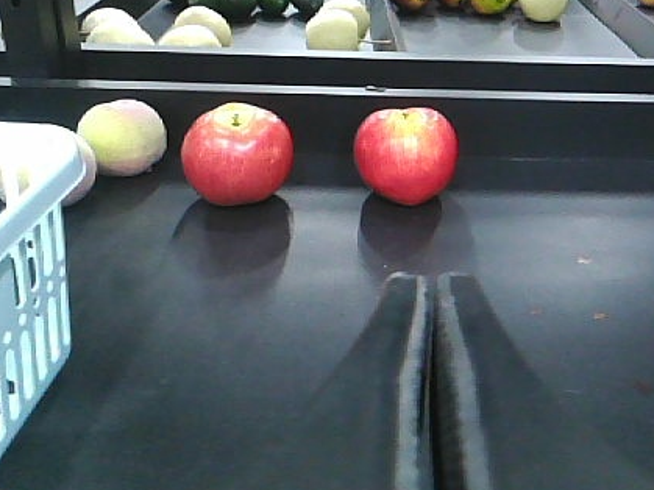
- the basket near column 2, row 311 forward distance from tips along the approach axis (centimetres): 25.1
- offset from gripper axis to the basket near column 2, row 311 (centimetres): left: 22.1 and down: 15.9
